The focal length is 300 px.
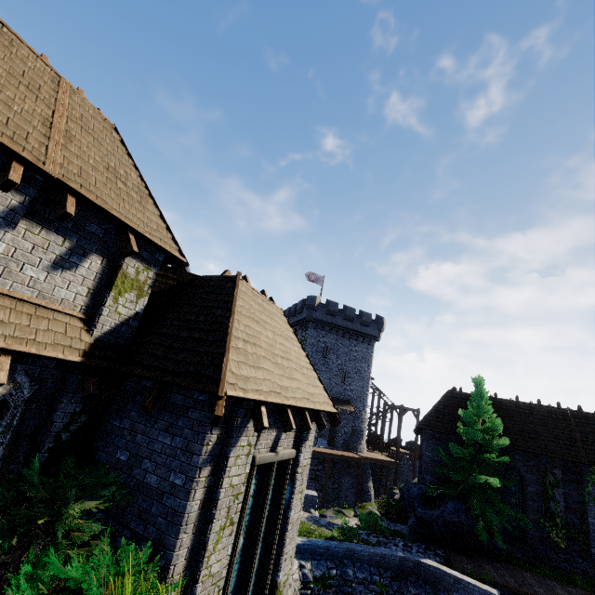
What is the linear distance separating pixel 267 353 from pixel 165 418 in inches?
110

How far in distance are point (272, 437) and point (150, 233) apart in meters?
6.08

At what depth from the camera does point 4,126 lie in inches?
193

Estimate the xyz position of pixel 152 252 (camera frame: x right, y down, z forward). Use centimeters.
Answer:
(-370, -115, 756)

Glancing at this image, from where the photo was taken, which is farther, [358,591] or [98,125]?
[358,591]

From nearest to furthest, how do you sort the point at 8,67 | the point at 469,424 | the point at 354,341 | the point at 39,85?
1. the point at 8,67
2. the point at 39,85
3. the point at 469,424
4. the point at 354,341

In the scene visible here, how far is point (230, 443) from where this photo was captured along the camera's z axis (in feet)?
19.7

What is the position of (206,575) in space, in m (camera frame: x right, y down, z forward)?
(-1.67, 5.11, 5.48)

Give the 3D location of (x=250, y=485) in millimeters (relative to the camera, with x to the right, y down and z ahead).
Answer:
(-1082, 4338, 6855)

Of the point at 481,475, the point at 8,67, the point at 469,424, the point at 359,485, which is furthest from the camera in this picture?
the point at 359,485

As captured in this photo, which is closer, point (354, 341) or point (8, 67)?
point (8, 67)

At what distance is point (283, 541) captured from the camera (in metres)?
8.38

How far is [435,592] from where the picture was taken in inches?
483

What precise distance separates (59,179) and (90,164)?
141cm

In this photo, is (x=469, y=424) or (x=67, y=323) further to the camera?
(x=469, y=424)

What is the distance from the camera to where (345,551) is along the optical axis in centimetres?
1264

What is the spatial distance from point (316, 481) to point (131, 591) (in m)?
33.1

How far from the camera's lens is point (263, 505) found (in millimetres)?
7555

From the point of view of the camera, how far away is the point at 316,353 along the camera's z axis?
3662 cm

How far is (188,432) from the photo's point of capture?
5793 mm

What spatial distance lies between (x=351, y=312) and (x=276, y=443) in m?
31.5

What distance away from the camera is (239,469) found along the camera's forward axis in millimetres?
6254

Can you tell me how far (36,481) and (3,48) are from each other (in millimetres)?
7927
